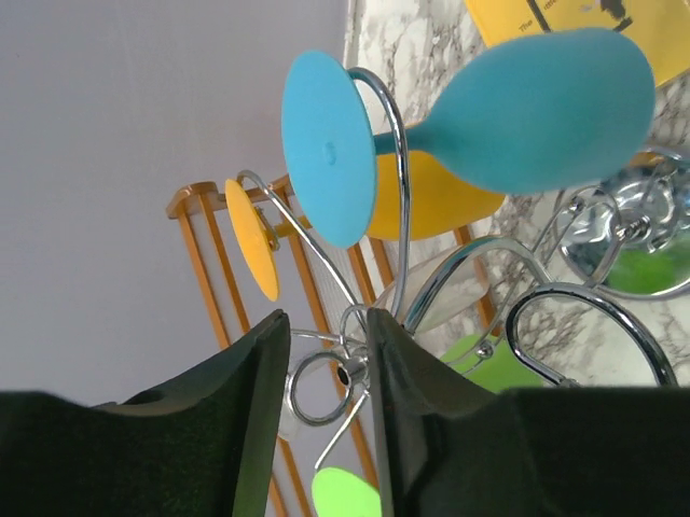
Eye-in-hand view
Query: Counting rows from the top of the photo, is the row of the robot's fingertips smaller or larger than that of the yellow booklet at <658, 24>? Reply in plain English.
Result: The row number is larger for the robot's fingertips.
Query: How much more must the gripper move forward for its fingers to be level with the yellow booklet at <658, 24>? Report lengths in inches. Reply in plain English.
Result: The fingertips would draw even with the yellow booklet at <658, 24> after a forward move of 10.6 inches.
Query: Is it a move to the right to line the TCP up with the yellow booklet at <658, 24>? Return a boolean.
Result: true
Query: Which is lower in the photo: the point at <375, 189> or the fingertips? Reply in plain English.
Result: In the photo, the fingertips appear lower than the point at <375, 189>.
